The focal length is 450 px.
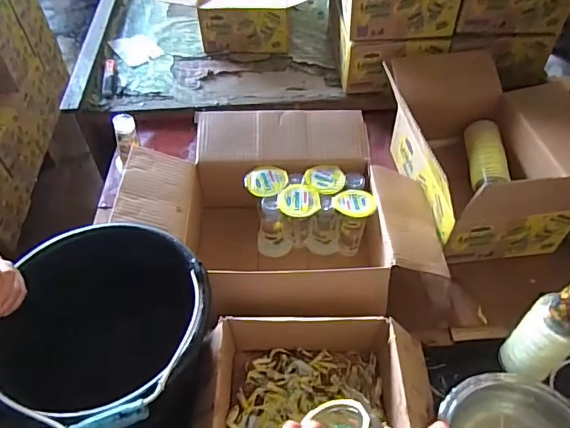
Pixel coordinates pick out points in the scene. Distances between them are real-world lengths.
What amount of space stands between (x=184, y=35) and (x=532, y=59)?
2.997ft

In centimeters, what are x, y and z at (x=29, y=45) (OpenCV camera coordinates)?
(-100.5, -66.4, 177.9)

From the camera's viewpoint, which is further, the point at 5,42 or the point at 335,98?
the point at 5,42

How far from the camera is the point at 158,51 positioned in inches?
49.80

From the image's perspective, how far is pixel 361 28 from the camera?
1013mm

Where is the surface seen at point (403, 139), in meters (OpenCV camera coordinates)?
(0.254, -0.159, 0.973)

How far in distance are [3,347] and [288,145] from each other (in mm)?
572

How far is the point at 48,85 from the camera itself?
190.1 cm

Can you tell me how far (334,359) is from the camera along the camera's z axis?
752 millimetres

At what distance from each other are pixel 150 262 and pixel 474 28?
859 millimetres

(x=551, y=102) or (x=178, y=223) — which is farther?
(x=551, y=102)

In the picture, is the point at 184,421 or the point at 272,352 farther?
the point at 272,352

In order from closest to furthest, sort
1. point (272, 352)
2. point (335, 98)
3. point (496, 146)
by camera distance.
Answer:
1. point (272, 352)
2. point (496, 146)
3. point (335, 98)

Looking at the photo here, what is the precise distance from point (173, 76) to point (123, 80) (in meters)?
0.131

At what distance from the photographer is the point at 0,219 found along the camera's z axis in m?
1.523

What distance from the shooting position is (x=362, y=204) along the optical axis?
31.79 inches

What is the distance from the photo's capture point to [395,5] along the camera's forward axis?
38.32 inches

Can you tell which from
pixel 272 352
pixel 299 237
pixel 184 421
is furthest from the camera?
pixel 299 237

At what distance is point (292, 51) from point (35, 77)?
1.164 m

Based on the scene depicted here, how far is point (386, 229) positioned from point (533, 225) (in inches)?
10.64

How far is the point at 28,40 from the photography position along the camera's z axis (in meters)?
1.785

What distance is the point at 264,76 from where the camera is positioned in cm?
117.9

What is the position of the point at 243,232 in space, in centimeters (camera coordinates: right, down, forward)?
(-8.1, 3.6, 89.4)
